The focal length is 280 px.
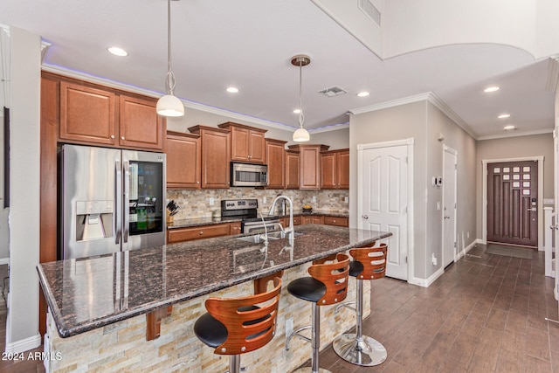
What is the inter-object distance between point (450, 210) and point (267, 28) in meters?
4.35

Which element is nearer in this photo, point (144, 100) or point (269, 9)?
point (269, 9)

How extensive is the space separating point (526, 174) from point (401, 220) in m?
4.42

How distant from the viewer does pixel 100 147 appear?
286 centimetres

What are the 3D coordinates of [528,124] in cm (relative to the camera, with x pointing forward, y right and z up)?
(552, 495, 123)

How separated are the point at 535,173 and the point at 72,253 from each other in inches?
330

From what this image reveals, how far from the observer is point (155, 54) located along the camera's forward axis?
2.72 meters

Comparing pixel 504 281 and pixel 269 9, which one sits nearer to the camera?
pixel 269 9

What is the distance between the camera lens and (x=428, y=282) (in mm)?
3867

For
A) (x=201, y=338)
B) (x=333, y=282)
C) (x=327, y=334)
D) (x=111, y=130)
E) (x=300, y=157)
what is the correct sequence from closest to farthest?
(x=201, y=338) → (x=333, y=282) → (x=327, y=334) → (x=111, y=130) → (x=300, y=157)

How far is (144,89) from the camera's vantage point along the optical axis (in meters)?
3.71

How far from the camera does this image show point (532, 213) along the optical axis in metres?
6.18

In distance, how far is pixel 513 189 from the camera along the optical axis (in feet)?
21.1

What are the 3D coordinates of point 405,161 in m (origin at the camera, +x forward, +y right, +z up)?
(3.99, 1.81, 0.36)

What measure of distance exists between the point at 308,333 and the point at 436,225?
2953mm

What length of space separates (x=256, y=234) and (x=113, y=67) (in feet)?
7.86

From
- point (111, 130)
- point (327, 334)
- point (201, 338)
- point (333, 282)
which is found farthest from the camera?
point (111, 130)

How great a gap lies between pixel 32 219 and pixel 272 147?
355 centimetres

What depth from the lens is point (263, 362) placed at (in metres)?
1.90

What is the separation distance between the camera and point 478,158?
686 cm

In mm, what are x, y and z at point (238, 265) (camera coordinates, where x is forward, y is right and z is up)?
(1574, -230, -445)

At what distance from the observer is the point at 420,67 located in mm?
2979

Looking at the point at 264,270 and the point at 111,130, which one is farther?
the point at 111,130
